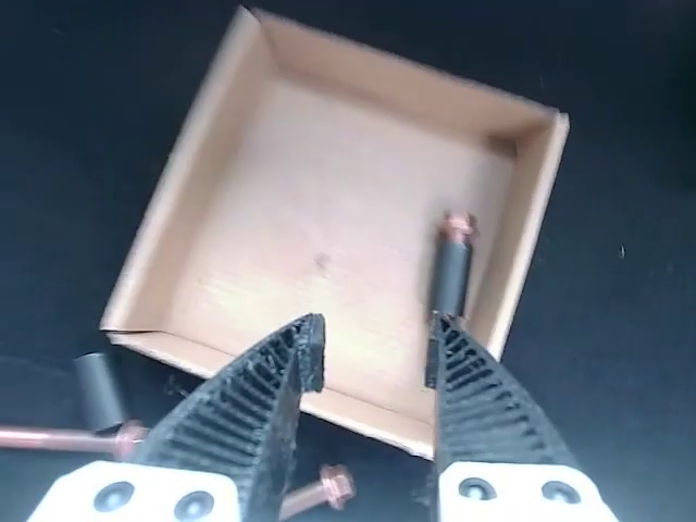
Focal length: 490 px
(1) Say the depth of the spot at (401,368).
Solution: 0.245 meters
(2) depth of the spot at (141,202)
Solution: 0.260 meters
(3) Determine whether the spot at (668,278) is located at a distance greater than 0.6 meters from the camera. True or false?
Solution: False
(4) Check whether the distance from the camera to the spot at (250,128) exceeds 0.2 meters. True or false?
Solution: True
